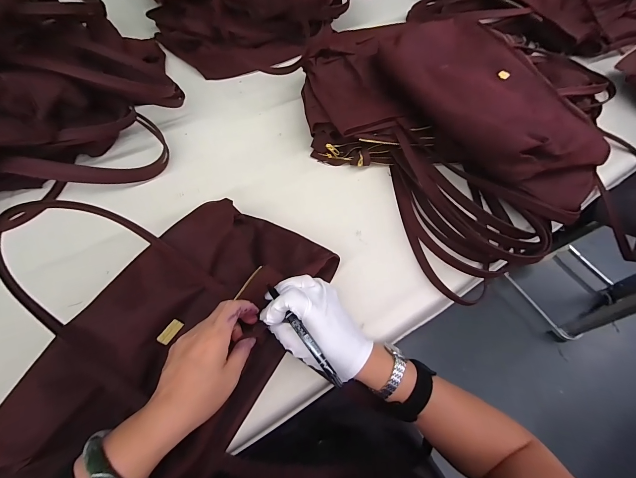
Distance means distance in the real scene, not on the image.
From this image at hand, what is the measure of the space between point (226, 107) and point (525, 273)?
124.0 centimetres

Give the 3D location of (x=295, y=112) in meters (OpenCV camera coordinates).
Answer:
(-0.044, -0.251, 0.573)

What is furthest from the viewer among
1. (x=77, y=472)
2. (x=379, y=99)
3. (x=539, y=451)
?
(x=379, y=99)

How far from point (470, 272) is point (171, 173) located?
0.505m

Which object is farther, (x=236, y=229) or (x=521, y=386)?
(x=521, y=386)

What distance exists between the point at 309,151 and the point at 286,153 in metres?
0.044

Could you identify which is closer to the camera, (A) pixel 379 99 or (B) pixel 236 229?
(B) pixel 236 229

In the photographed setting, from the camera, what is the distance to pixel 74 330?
1.011 feet

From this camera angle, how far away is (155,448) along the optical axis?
0.235 meters

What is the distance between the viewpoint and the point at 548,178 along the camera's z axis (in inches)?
16.56

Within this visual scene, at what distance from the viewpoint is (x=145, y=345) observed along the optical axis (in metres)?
0.332

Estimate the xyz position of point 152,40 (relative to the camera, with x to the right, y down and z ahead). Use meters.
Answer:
(-0.371, -0.445, 0.650)

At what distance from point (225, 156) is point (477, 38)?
0.522 m

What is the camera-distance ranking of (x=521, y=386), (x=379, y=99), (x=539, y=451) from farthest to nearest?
1. (x=521, y=386)
2. (x=379, y=99)
3. (x=539, y=451)

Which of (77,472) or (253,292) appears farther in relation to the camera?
(253,292)

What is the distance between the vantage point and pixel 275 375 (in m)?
0.347

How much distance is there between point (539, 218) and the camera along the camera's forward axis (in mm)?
423

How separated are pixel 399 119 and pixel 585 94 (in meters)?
0.410

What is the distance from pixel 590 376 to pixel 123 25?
1859mm

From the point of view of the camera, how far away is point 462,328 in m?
1.197

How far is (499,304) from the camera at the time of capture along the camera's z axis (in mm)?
1117

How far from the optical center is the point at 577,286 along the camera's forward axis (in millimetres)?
1138

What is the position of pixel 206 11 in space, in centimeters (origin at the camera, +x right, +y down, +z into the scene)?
(-23.4, -47.9, 60.9)
